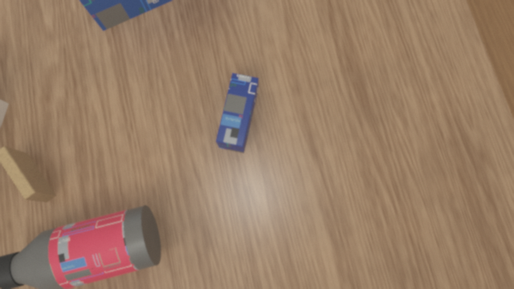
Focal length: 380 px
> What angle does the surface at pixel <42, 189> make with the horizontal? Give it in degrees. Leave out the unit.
90
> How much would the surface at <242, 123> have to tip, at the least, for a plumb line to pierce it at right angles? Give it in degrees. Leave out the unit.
0
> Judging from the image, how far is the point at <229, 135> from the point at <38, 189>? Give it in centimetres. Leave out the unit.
18.3
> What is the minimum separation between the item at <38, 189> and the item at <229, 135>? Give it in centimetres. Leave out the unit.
16.7
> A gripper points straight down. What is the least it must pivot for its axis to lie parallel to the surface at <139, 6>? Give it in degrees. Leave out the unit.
0
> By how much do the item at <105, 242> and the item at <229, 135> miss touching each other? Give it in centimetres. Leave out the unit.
8.6
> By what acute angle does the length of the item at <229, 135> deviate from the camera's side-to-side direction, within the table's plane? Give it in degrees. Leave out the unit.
78
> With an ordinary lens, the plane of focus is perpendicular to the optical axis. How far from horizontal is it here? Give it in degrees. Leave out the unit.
12
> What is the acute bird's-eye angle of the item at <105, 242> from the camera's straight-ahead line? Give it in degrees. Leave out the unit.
76
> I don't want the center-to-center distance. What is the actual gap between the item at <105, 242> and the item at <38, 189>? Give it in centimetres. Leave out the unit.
3.2
